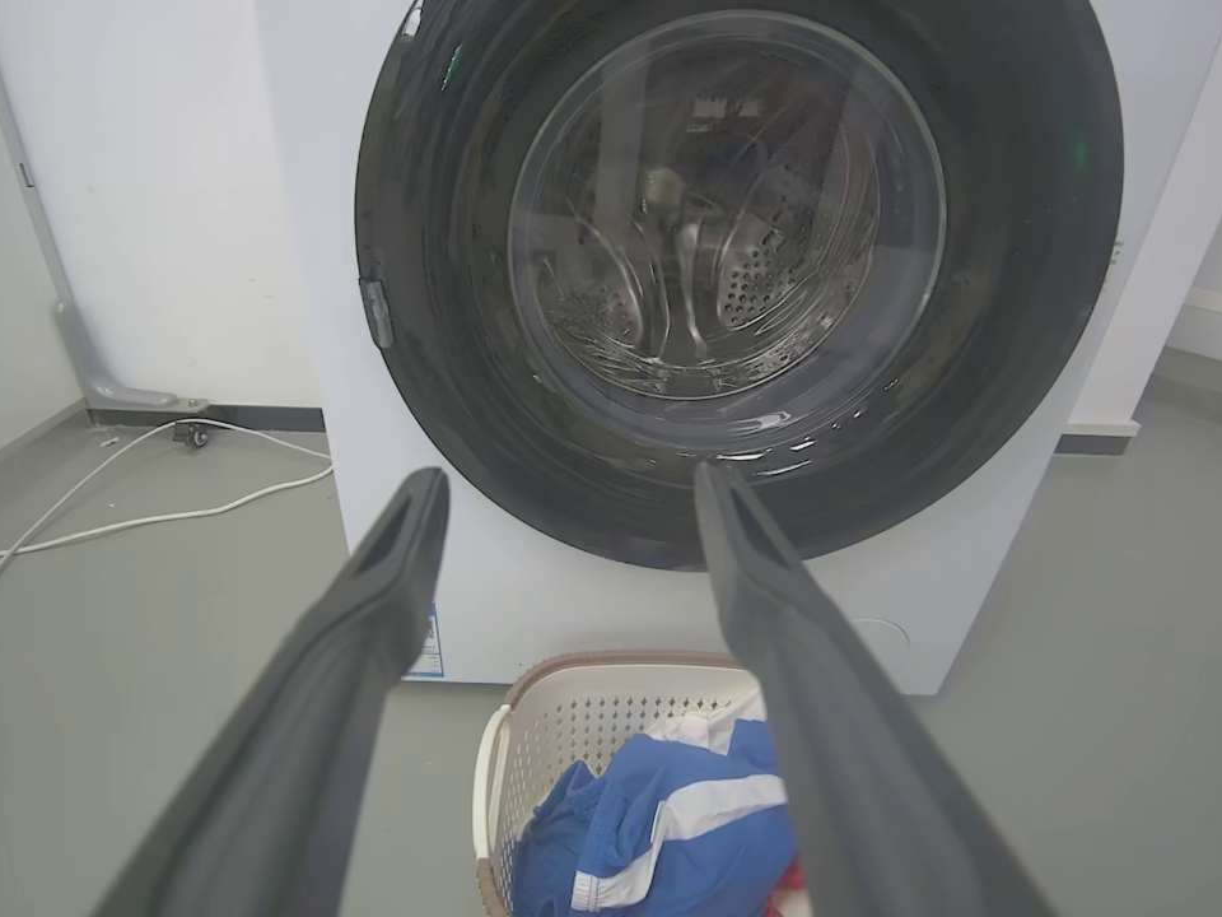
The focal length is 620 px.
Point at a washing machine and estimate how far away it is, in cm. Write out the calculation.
Location: (709, 231)
Edges: (312, 347), (1095, 347)
Apparent size = 1095 - 312 = 783 px
True size: about 60.0 cm
Depth = focal length * true size / apparent size = 620 * 60.0 / 783 = 47.5 cm
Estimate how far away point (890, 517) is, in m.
0.489
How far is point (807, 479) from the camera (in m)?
0.487
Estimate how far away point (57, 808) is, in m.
0.557
